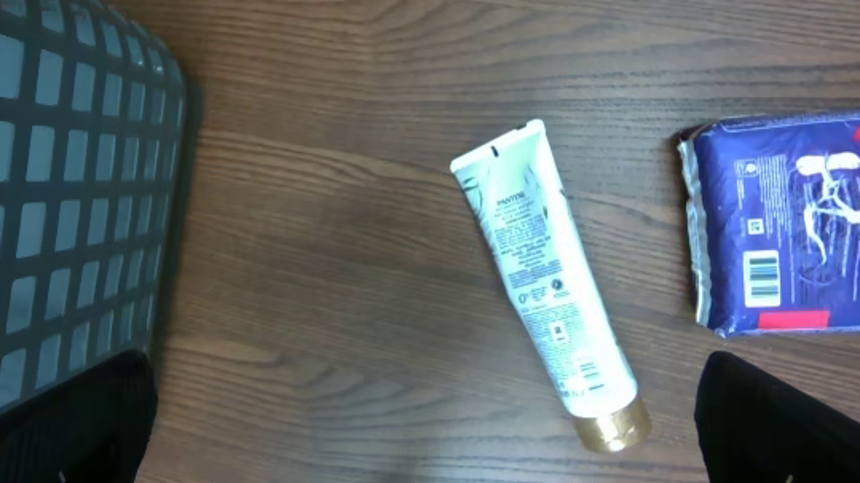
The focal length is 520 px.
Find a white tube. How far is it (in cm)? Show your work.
Pixel: (508, 177)
Edge pixels: (494, 141), (631, 441)
Size in pixels = √((631 - 494)² + (441 - 141)²) = 330 px
Real size ≈ 21.1 cm
Distance = focal length × real size / size in pixels = 520 × 21.1 / 330 = 33.2 cm
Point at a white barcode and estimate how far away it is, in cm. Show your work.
Pixel: (760, 259)
Edge pixels: (762, 251), (762, 306)
Size in pixels = 306 - 251 = 55 px
Real size ≈ 3.3 cm
Distance = focal length × real size / size in pixels = 520 × 3.3 / 55 = 31.2 cm
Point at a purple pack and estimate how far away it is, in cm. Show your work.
Pixel: (806, 182)
Edge pixels: (800, 116), (813, 331)
Size in pixels = √((813 - 800)² + (331 - 116)²) = 215 px
Real size ≈ 12.5 cm
Distance = focal length × real size / size in pixels = 520 × 12.5 / 215 = 30.2 cm
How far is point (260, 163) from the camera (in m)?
0.401
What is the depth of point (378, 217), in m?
0.388
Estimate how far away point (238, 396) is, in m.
0.409
